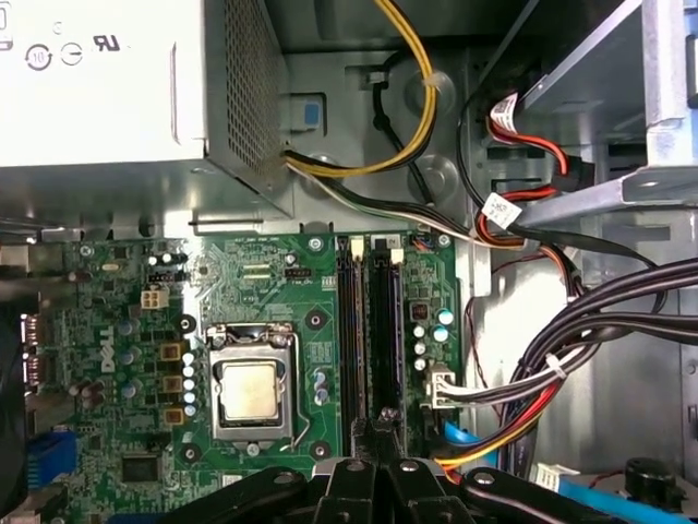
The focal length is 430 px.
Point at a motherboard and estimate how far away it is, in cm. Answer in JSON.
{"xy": [200, 362], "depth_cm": 24.8}
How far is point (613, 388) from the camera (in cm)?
26.5
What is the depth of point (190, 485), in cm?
25.0
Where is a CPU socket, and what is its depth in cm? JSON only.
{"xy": [251, 355], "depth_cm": 24.4}
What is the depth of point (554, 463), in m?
0.265
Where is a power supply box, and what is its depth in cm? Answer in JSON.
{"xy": [142, 108], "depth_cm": 10.5}
